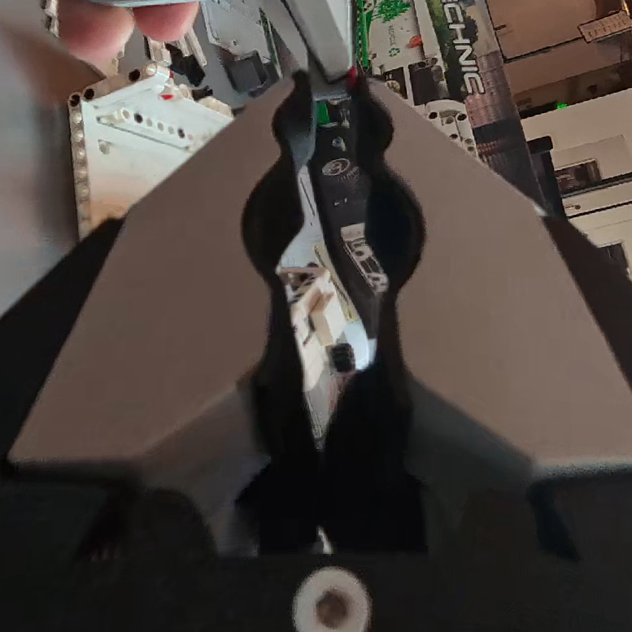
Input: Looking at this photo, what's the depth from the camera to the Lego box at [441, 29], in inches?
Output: ~20 in
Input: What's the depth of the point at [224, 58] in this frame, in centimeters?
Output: ~45 cm
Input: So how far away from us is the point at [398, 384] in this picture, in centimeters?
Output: ~7 cm
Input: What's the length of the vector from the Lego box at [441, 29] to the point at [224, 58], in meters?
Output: ~0.20 m
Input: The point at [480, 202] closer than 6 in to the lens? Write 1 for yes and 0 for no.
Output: 1
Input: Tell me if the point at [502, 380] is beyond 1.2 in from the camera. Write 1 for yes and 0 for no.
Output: 1
